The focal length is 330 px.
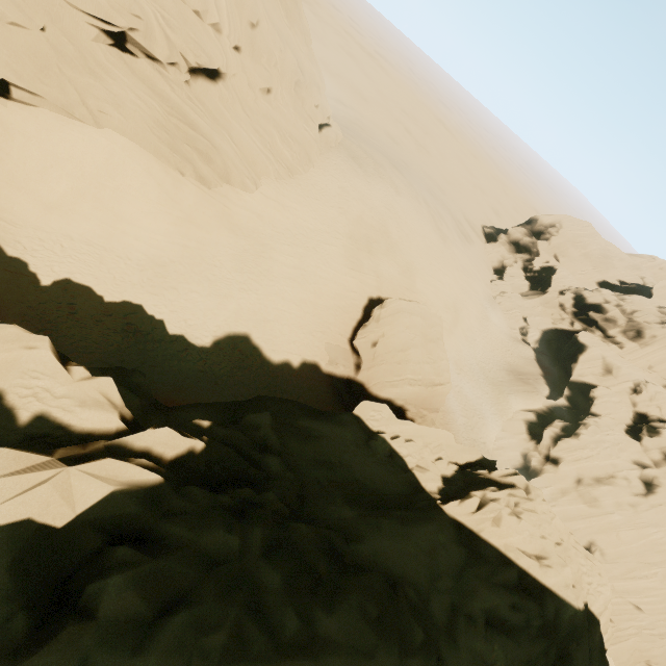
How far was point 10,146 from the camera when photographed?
16891mm

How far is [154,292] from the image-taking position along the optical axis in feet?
66.8

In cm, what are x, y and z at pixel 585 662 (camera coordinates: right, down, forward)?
(909, 1187, 1200)

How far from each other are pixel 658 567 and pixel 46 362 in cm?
3997

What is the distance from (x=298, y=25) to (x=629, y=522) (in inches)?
1921

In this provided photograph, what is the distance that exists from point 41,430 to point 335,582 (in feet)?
23.3

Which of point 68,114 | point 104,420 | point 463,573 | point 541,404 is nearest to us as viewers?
point 104,420

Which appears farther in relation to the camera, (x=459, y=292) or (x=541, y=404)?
(x=459, y=292)

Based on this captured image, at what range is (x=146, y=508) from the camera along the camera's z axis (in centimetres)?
560

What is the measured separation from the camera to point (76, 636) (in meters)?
4.12

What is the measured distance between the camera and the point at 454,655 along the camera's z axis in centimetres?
938

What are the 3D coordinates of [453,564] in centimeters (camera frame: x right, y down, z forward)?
(410, 790, 1137)

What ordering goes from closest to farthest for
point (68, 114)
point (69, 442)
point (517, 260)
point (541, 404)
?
point (69, 442), point (68, 114), point (541, 404), point (517, 260)

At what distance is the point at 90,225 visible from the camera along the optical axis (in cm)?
1934

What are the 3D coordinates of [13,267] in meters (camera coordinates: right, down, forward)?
(-15.74, -3.20, 16.38)

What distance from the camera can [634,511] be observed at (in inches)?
1058

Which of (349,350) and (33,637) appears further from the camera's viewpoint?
(349,350)

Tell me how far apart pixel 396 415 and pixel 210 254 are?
1846 centimetres

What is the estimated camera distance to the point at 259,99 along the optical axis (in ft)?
89.2

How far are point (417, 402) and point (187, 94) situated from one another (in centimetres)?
2702

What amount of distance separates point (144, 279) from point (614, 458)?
42.1 meters

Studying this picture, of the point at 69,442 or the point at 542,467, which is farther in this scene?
the point at 542,467

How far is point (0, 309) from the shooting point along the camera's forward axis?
15328mm
